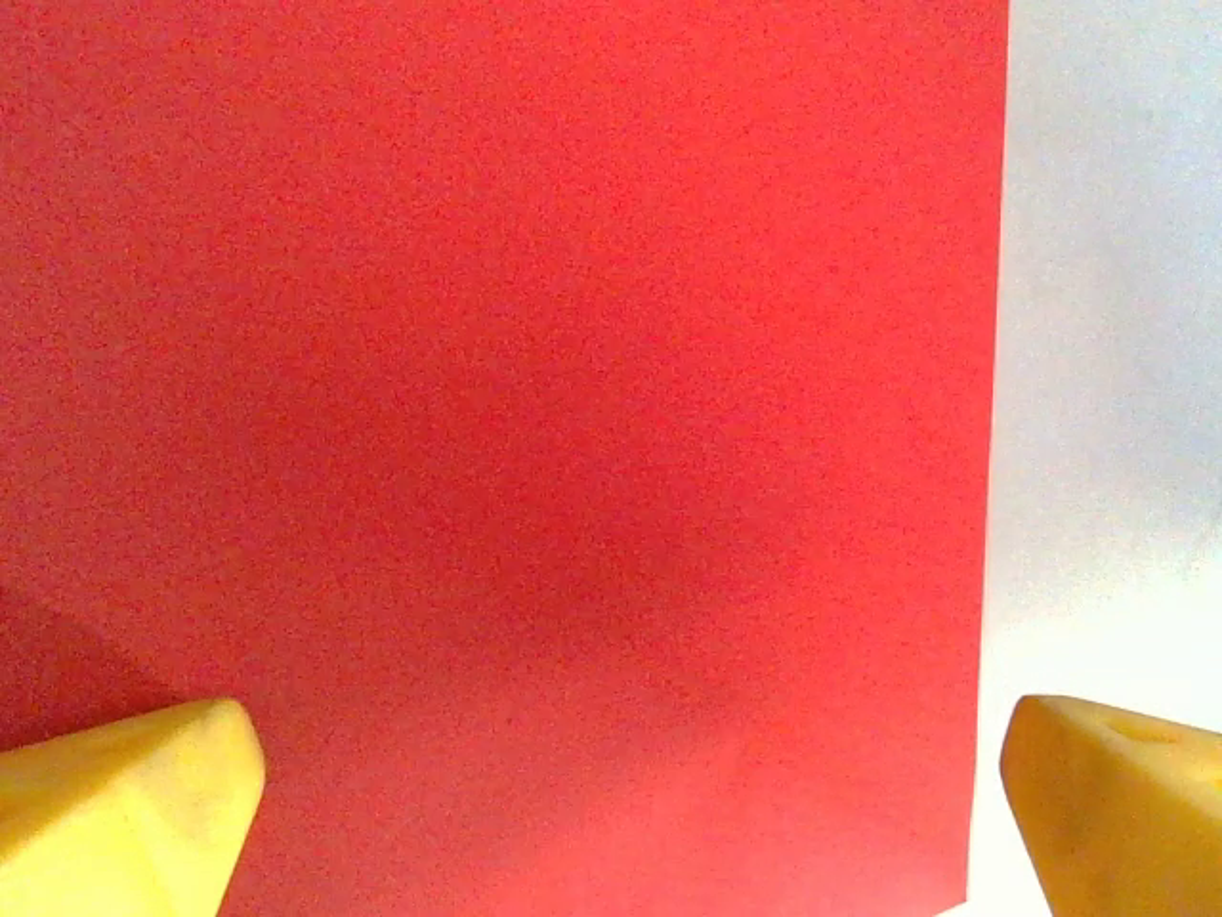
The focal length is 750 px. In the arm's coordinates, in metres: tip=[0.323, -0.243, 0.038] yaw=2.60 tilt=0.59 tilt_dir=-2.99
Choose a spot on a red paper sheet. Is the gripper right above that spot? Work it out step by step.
Red paper sheet: pixel (493, 390)
Going straight down, the gripper lands at: (563, 684)
Error right in the picture ≈ -0.010 m
Error up in the picture ≈ 0.043 m
Picture right, in the arm's axes = (cos(yaw), sin(yaw)) = (cos(2.60), sin(2.60)) = (-0.857, 0.516)
Picture up, in the arm's axes = (-sin(yaw), cos(yaw)) = (-0.516, -0.857)
Move = error right × picture right + error up × picture up = -0.010 × (-0.857, 0.516) + 0.043 × (-0.516, -0.857) = (-0.014, -0.042) m
Target = tip + move = (0.323, -0.243) + (-0.014, -0.042) = (0.309, -0.285) m
Length of the move = √((-0.014)² + (-0.042)²) = 0.044 m
Lined up (within 0.02 m)? 0.044 ≥ 0.02, so no
